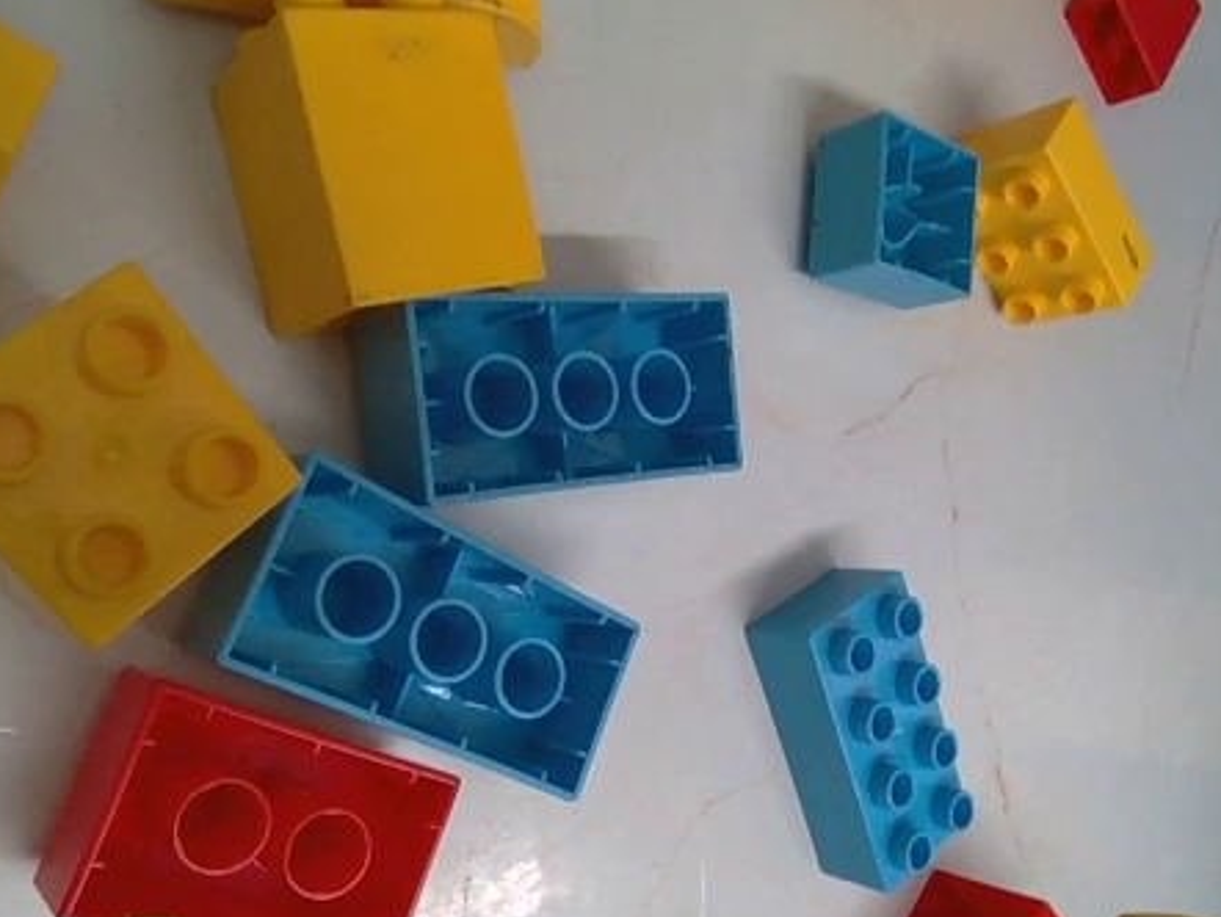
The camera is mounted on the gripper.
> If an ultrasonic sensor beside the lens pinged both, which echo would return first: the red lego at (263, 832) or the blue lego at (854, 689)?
The red lego.
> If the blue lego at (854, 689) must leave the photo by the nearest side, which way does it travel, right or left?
Right.
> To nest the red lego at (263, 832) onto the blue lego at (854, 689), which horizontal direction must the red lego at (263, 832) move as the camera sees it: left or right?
Right.
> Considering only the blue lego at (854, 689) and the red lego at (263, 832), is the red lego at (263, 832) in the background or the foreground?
The foreground.
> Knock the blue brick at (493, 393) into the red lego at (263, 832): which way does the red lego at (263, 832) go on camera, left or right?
Left.
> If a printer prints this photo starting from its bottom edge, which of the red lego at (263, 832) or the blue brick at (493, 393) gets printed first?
The red lego.
